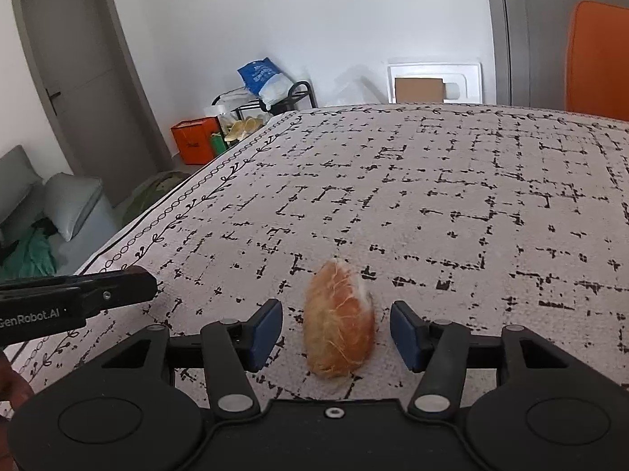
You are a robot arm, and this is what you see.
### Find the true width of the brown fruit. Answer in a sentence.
The brown fruit is roughly 1.3 inches across.

